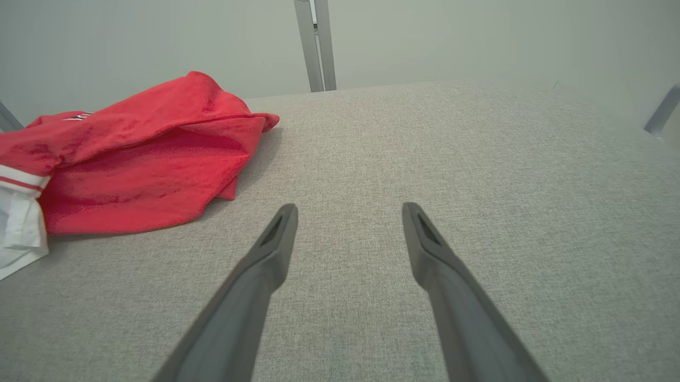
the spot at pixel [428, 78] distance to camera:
72.0 cm
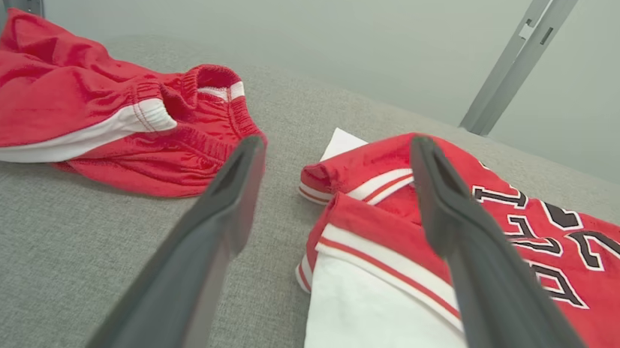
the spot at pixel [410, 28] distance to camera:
69.2 cm
